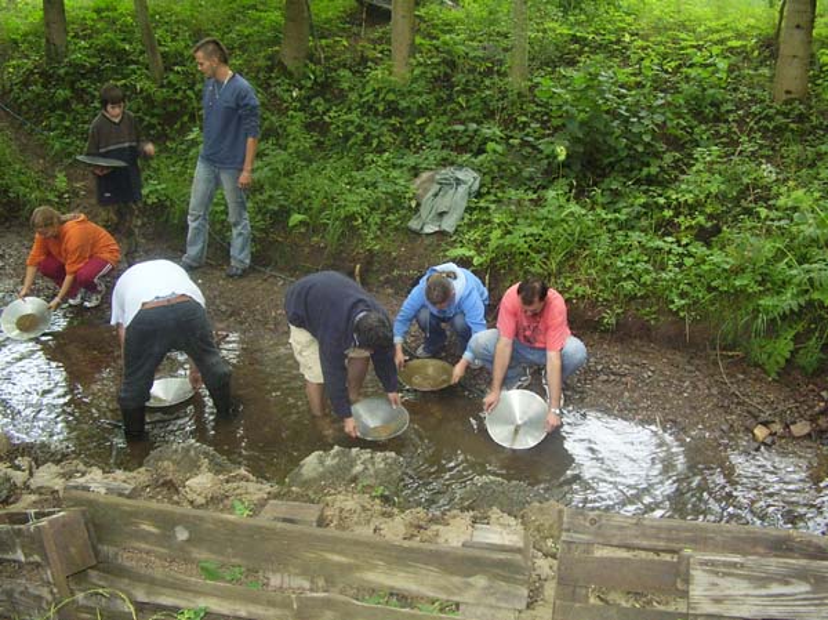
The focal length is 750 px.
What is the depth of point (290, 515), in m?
3.254
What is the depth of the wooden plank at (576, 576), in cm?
283.0
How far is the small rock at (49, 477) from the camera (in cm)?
455.5
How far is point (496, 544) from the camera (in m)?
3.070
